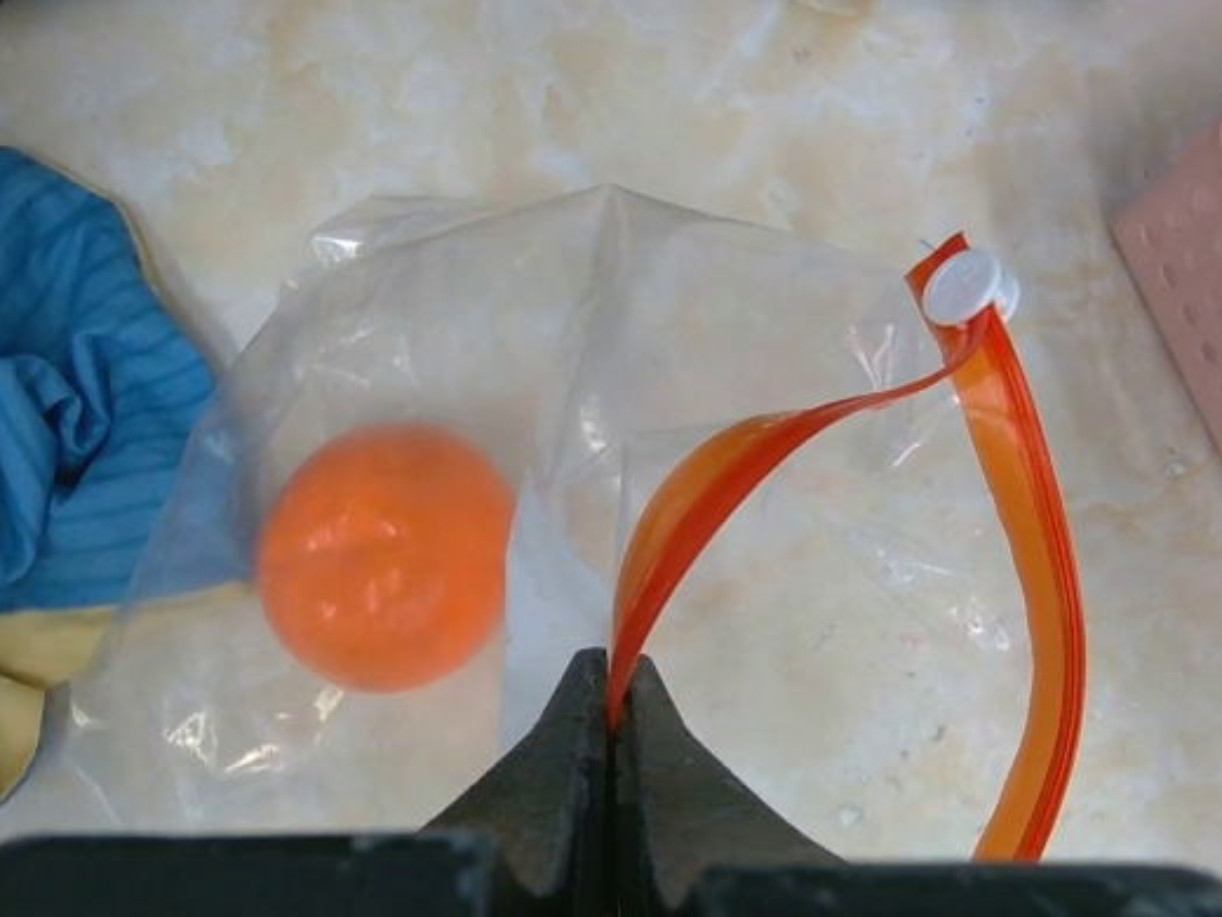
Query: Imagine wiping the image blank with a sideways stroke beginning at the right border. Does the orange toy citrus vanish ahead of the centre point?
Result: No.
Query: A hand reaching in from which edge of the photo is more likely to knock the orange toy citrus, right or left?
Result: Left.
